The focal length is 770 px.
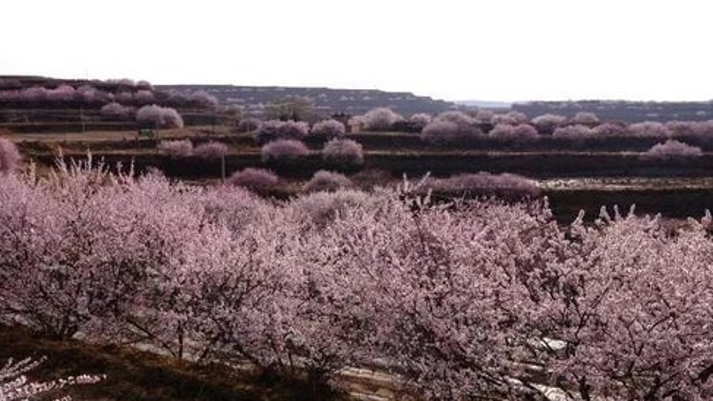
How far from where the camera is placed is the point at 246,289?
577 inches

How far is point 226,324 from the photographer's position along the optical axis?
567 inches

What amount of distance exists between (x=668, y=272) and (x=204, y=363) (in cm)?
940

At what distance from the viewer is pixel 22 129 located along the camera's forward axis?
71.8m

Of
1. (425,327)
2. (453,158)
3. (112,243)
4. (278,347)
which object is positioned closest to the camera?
(425,327)

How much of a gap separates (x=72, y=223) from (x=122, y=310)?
238 centimetres

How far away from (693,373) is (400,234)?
18.1 ft

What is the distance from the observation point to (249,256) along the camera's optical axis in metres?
14.8

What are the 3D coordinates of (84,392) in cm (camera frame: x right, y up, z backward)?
(-505, -357, -1420)

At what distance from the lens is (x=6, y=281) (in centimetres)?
1720

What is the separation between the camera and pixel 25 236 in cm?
1659

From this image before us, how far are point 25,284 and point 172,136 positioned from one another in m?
59.0

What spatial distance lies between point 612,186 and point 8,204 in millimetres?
53150

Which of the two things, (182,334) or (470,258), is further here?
(182,334)

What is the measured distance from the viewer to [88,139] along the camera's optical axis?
2673 inches

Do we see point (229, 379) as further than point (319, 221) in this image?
No

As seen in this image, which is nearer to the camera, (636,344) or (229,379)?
(636,344)

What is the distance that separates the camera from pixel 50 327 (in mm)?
17666

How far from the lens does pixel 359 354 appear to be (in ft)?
42.8

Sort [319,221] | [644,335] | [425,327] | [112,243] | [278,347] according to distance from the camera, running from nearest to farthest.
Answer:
[644,335] < [425,327] < [278,347] < [112,243] < [319,221]

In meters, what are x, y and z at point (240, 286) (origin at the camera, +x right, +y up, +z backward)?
(-2.24, -1.66, -14.89)

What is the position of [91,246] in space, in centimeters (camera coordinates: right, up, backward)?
(-577, -100, -1670)

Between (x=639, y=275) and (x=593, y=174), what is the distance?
64.3m
